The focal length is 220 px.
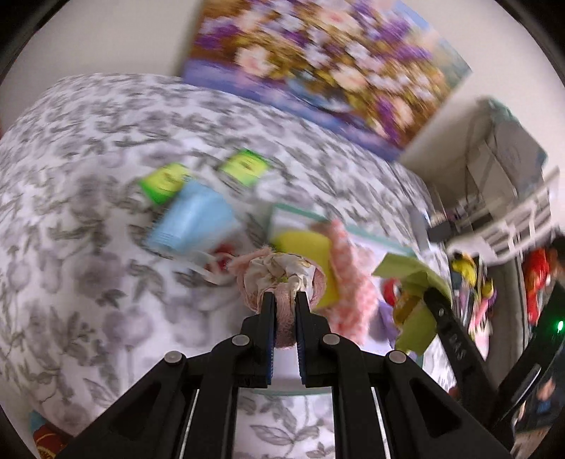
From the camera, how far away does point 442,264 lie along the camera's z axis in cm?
46.1

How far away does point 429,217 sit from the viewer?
20.56 inches

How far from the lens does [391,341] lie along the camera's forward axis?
0.886 ft

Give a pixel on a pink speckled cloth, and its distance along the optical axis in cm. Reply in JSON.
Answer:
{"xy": [347, 282], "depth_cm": 26.4}

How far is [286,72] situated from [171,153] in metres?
0.300

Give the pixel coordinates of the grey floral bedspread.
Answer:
[88, 141]

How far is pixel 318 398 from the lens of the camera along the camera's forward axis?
0.224m

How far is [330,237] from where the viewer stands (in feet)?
0.951

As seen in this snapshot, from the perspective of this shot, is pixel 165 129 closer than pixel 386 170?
Yes

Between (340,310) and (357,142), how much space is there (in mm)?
435

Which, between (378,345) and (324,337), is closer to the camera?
(324,337)

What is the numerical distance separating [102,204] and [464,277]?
78.3 cm

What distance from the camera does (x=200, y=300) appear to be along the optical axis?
0.227 metres

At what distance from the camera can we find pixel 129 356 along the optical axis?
16.6 cm

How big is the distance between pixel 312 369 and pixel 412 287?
0.158 m

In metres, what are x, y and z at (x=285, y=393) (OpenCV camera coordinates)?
(0.004, 0.171, 0.203)

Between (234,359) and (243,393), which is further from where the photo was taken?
(243,393)

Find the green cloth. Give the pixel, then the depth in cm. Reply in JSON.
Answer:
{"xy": [411, 273], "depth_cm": 16.7}

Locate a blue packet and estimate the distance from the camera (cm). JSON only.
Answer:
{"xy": [194, 222], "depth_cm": 19.0}

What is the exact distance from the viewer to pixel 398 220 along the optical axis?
1.438 ft

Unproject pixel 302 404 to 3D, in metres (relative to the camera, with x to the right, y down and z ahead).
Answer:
(0.026, 0.201, 0.215)
